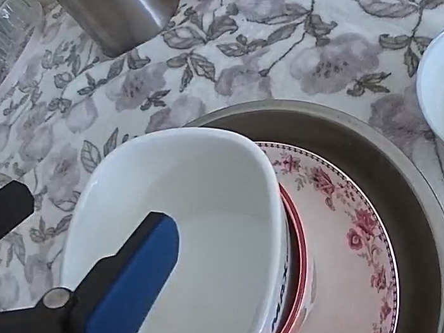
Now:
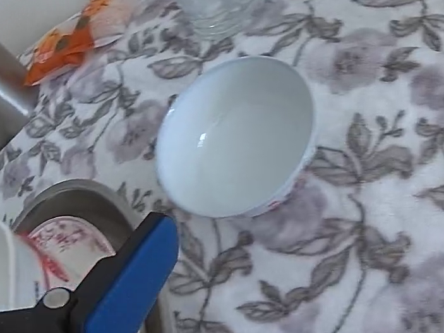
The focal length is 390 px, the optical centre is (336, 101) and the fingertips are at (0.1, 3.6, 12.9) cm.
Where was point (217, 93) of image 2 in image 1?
out of view
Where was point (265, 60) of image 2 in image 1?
out of view
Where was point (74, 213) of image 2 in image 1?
[282, 140]
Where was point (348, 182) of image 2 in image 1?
out of view
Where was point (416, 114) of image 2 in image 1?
out of view
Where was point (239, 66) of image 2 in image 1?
out of view
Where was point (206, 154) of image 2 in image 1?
out of view
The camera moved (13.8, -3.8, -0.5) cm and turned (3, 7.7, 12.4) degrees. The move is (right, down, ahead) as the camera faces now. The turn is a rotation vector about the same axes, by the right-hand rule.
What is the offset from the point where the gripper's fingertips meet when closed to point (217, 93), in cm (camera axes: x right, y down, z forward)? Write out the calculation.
Match in image 1: out of view, so can't triangulate
Depth by eye ≈ 27.5 cm
Right of the camera ≈ -8.7 cm
Down from the camera ≈ -0.6 cm
From the fingertips = (right, down, depth) - fingertips = (-8.7, -0.6, 27.5) - (0.1, 3.6, 12.9) = (-8.8, -4.2, 14.6) cm
If I closed now, would that point be between the fingertips? no
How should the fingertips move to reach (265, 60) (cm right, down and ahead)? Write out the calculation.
Match in image 1: out of view, so can't triangulate
Depth by eye ≈ 26.4 cm
Right of the camera = (x - centre x) · depth / focal length = (265 - 336) · 26.4 / 390 = -4.8 cm
Down from the camera = (y - centre y) · depth / focal length = (60 - 101) · 26.4 / 390 = -2.8 cm
From the fingertips = (right, down, depth) - fingertips = (-4.8, -2.8, 26.4) - (0.1, 3.6, 12.9) = (-4.9, -6.4, 13.5) cm
If I closed now, would that point be between the fingertips? no
